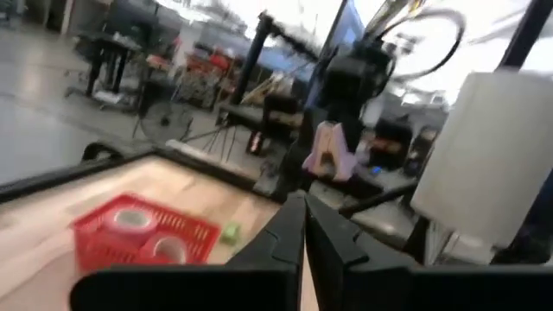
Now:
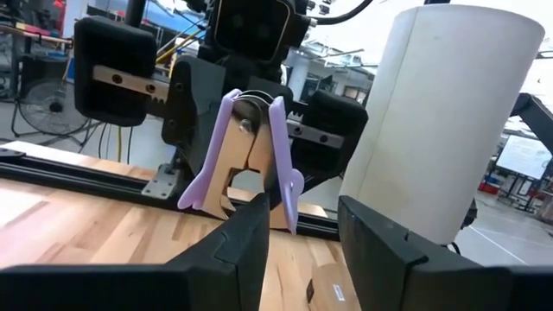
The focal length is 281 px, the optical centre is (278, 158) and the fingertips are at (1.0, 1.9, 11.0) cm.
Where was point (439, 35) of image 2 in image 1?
[499, 95]
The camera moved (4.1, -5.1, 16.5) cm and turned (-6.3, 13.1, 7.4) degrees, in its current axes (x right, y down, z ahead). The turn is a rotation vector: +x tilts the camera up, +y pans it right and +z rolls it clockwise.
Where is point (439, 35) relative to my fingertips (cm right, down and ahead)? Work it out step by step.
In image 1: (499, 95)
Lens distortion: small
Corrected for the turn = (499, 95) rotated by (6.3, -13.1, -7.4) degrees = (405, 51)
Parallax in x = 405 - 439 = -34 px
Pixels from centre = 405 - 278 = 127 px
Depth = (focal length * move right - pixels from centre * move ahead) / parallax = (281 * 4.1 - 127 * 16.5) / (-34) = (1152.1 - 2095.5) / (-34) = -943.4 / (-34) = 27.7 cm
Right of the camera ≈ 16.1 cm
Down from the camera ≈ -12.2 cm
From the fingertips = (right, down, depth) - fingertips = (16.1, -12.2, 27.7) - (1.0, 1.9, 11.0) = (15.1, -14.1, 16.7) cm
Between the fingers? no
